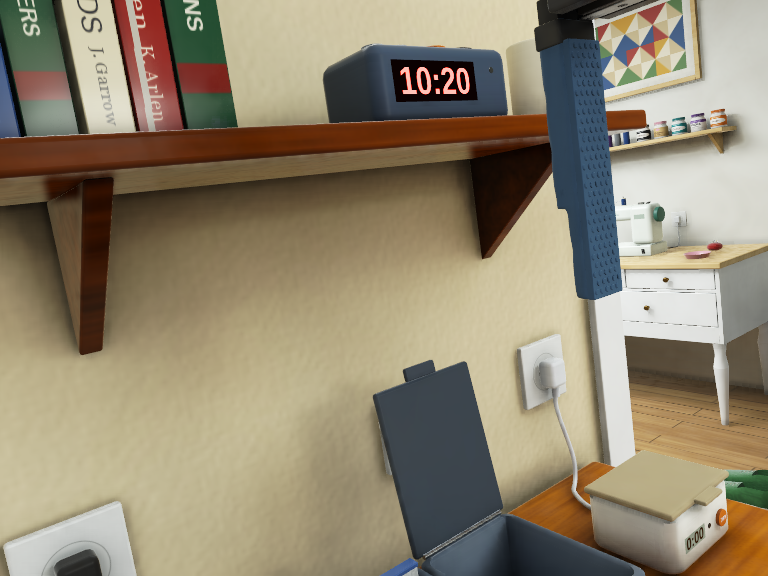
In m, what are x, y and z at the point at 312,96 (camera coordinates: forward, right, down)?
(0.609, -0.071, -0.191)

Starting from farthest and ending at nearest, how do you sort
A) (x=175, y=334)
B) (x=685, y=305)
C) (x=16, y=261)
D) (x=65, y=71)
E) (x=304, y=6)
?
(x=685, y=305) > (x=304, y=6) > (x=175, y=334) > (x=16, y=261) > (x=65, y=71)

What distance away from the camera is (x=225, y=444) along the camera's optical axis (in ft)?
1.843

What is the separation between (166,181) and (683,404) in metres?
3.297

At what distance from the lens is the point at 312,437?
61.7 cm

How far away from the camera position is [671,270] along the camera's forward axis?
2.892m

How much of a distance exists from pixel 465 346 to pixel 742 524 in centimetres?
35.7

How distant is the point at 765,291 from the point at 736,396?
57.6 cm

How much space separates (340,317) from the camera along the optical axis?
634 millimetres

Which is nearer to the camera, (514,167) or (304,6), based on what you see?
(304,6)

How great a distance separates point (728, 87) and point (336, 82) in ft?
10.525

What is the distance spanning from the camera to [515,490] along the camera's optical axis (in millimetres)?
801

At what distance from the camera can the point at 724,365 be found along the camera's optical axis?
9.198 ft

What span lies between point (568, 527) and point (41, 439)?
1.841 feet

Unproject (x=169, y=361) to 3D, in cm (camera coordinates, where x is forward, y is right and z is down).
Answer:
(53.0, -18.6, 6.4)

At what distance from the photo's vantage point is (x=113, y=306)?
502 mm

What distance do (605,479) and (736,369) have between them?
312.9 cm

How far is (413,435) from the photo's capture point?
1.802ft

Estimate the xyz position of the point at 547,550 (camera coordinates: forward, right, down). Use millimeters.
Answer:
(552, 148, 237)

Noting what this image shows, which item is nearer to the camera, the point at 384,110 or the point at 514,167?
the point at 384,110

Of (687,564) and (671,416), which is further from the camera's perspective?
(671,416)

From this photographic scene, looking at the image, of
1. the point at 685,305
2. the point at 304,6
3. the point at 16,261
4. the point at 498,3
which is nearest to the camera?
the point at 16,261

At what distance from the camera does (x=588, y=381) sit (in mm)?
891
